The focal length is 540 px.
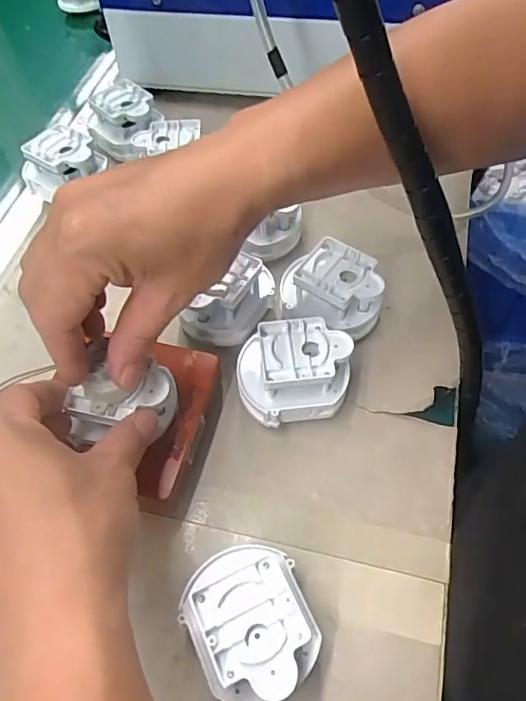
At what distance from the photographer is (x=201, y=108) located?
542mm

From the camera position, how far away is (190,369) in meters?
0.35

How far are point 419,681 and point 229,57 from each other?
497 mm

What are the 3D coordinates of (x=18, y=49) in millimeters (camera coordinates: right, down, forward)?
(-441, -542, 980)

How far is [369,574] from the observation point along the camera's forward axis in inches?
11.95

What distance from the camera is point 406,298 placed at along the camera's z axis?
405mm

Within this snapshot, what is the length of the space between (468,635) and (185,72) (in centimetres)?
50.2

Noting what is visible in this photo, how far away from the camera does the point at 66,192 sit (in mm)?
237

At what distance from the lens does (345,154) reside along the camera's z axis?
10.25 inches

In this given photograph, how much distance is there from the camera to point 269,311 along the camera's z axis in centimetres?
39.3

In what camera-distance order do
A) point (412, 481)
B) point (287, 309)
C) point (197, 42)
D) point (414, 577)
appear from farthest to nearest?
point (197, 42) → point (287, 309) → point (412, 481) → point (414, 577)

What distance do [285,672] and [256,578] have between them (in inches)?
1.61

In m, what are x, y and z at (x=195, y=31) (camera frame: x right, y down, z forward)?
(-0.059, -0.279, 0.475)

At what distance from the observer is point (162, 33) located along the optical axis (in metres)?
0.48

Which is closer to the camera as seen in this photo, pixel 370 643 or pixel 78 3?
pixel 370 643

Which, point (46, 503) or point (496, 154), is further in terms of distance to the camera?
point (496, 154)

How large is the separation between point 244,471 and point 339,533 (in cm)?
6.8

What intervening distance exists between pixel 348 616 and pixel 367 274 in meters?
0.21

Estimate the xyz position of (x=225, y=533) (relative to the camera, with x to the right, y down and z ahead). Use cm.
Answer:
(-2.2, 10.6, 31.7)

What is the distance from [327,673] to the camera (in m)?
0.28

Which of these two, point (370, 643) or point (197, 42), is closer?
point (370, 643)

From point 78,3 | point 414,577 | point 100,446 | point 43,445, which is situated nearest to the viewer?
point 43,445

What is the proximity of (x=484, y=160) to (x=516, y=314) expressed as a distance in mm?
633
